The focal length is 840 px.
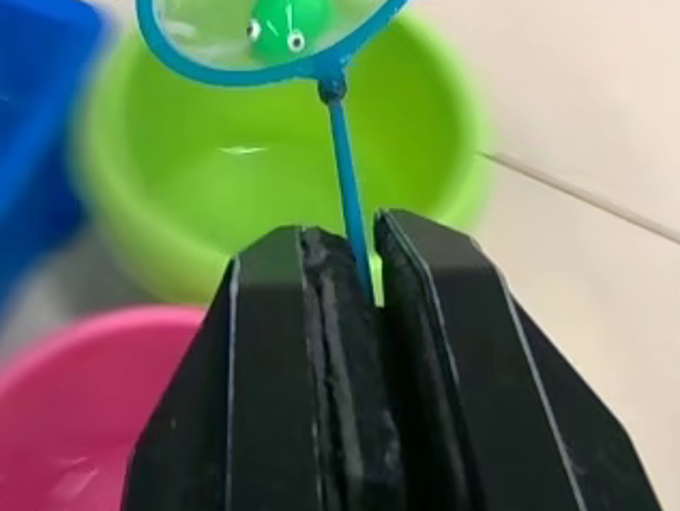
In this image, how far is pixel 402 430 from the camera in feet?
0.231

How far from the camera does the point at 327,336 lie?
0.072 m

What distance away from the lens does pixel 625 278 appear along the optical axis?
0.331 m

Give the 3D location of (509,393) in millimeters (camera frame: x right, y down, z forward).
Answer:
(13, 10, 65)

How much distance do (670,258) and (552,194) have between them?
0.166 feet

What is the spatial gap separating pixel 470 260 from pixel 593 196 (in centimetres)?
28.2

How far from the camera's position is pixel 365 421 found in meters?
0.065

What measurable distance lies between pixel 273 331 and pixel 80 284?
223 mm

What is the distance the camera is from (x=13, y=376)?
0.203 m

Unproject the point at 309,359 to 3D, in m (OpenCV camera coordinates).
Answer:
(-0.002, 0.008, 0.067)

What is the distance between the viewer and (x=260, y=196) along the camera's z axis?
29.9cm

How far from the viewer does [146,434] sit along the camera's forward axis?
2.65 inches

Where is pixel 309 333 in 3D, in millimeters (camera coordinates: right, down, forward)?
(-3, 6, 70)

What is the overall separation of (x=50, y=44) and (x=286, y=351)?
231 mm

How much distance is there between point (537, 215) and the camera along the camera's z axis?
33.5 centimetres

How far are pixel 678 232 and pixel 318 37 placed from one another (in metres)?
0.213

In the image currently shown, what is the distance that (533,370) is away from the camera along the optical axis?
0.068m
